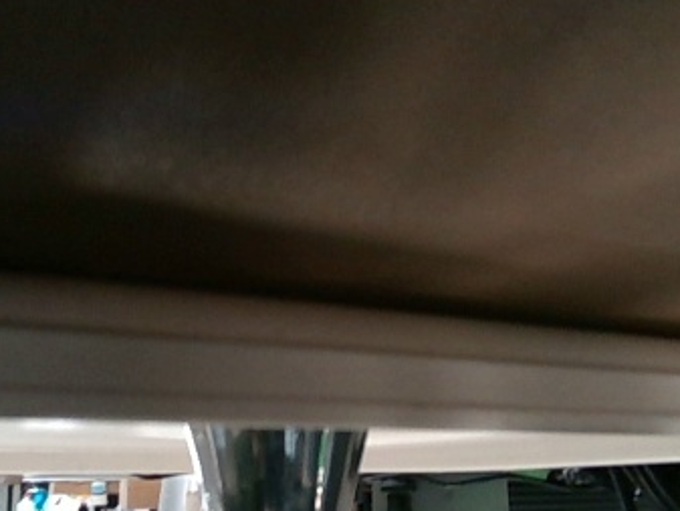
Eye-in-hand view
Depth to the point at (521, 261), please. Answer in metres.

0.077 m.

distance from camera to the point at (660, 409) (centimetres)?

10.1 cm.

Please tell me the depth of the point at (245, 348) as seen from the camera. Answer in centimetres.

7.3 cm.

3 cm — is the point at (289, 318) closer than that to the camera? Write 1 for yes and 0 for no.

0

